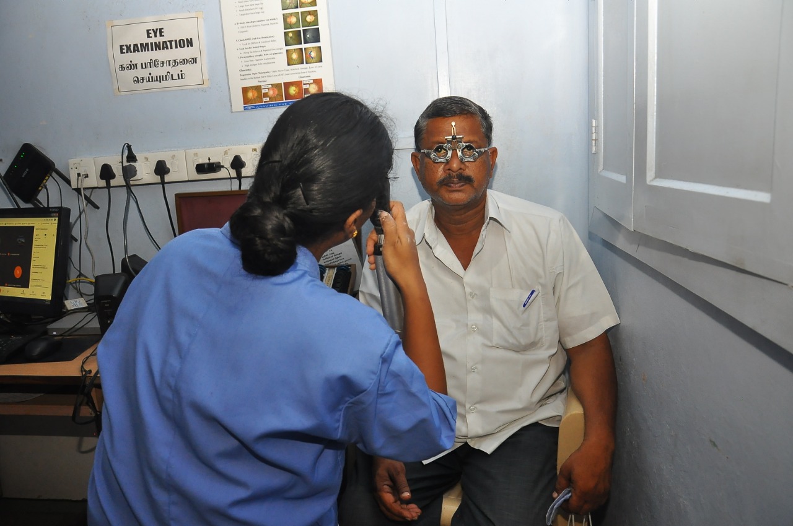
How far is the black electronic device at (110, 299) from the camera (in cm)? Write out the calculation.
Endpoints: (128, 274), (100, 334)
Physical size ~ 22.6 cm
Apparent size = sqrt((128 - 100)**2 + (334 - 274)**2) = 66 px
Focal length ~ 530 px
Distance from the camera = focal length * physical size / apparent size = 530 * 22.6 / 66 = 181.5 cm
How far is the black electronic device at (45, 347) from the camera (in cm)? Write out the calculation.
Endpoints: (24, 356), (60, 339)
Physical size ~ 12.8 cm
Apparent size = sqrt((60 - 24)**2 + (356 - 339)**2) = 40 px
Distance from the camera = focal length * physical size / apparent size = 530 * 12.8 / 40 = 169.6 cm
